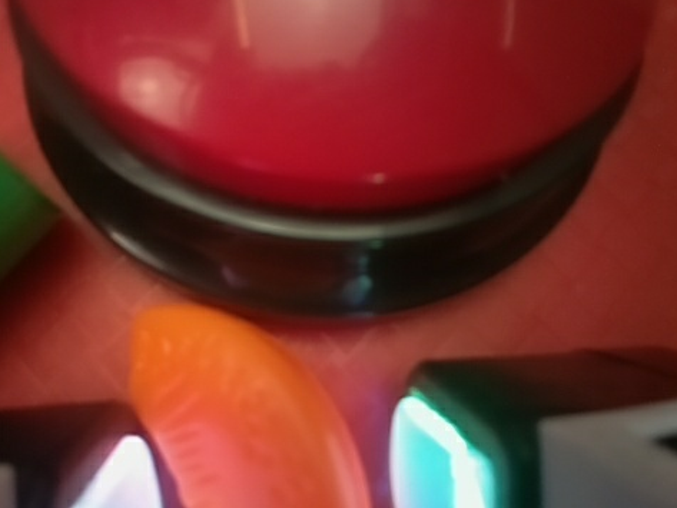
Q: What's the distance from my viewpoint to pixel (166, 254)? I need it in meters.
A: Roughly 0.06 m.
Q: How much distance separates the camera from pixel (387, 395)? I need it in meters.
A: About 0.07 m from the camera.
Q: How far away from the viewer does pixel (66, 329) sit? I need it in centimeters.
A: Depth: 6 cm.
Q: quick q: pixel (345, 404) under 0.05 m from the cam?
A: Nope
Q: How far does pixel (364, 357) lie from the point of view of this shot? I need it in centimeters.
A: I'd estimate 7 cm.
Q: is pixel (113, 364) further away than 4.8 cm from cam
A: Yep
